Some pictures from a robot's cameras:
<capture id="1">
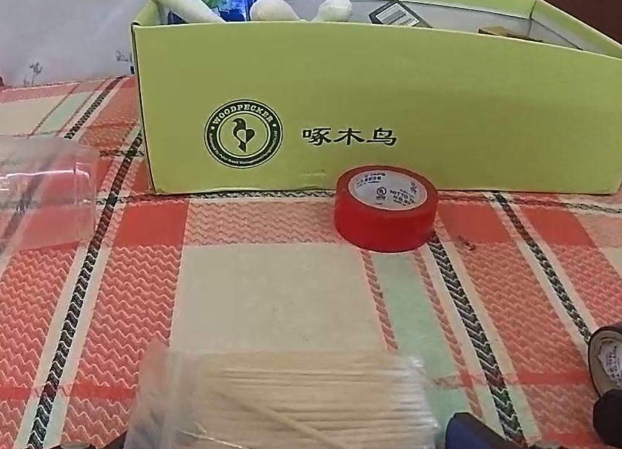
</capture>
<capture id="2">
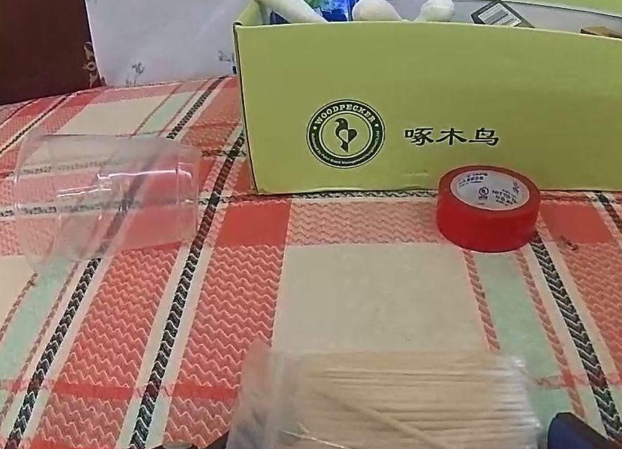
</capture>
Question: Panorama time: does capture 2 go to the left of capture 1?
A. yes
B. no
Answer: A

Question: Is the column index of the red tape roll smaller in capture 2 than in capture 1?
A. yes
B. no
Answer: B

